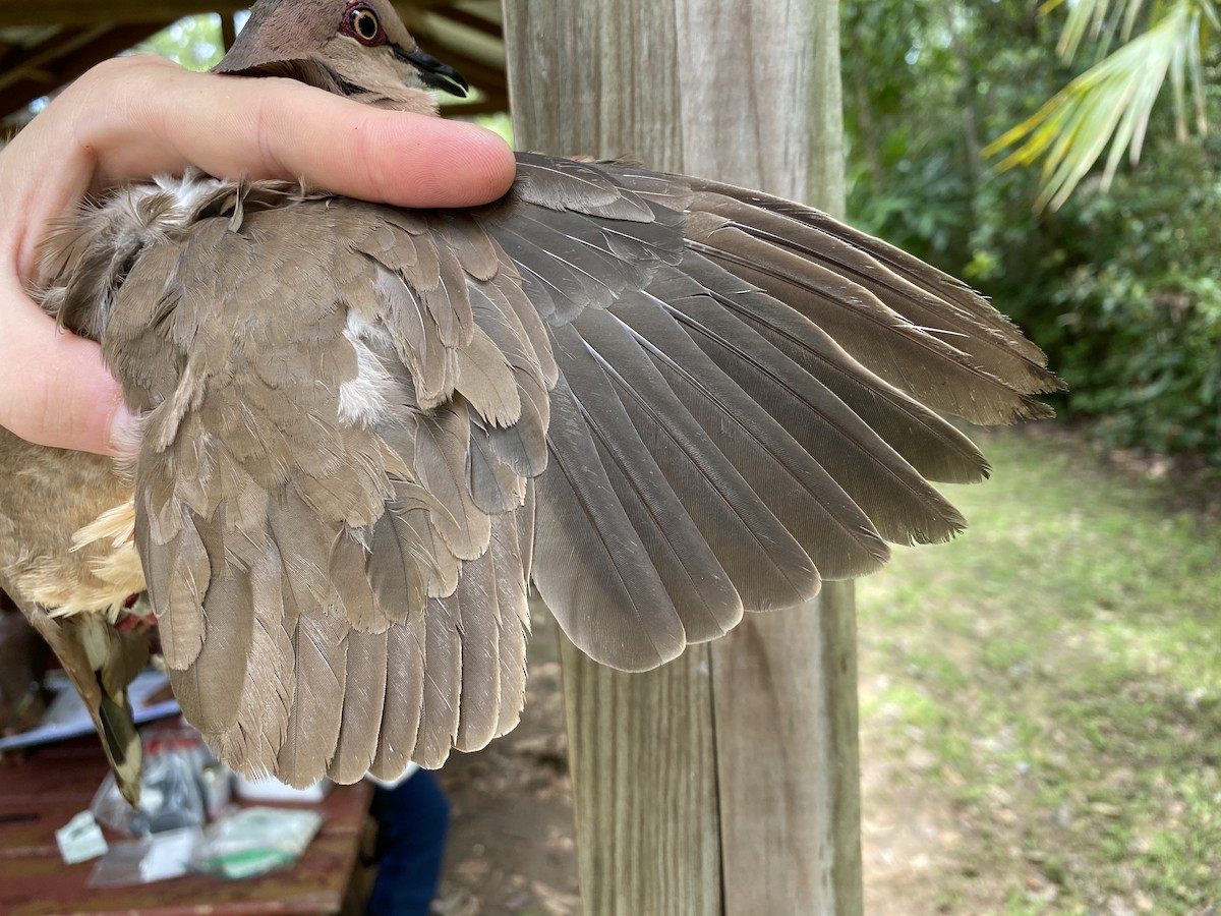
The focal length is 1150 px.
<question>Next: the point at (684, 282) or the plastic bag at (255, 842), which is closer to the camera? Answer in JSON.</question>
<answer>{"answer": "point at (684, 282)"}</answer>
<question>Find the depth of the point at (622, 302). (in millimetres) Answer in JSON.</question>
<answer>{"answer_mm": 715}</answer>
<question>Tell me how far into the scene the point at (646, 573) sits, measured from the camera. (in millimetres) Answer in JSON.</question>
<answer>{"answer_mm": 673}</answer>
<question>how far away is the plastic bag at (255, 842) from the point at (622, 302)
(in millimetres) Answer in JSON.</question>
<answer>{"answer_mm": 850}</answer>
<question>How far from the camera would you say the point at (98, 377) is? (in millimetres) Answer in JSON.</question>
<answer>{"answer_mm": 726}</answer>
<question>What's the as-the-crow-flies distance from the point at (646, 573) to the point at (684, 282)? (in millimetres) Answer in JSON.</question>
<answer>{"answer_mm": 184}</answer>
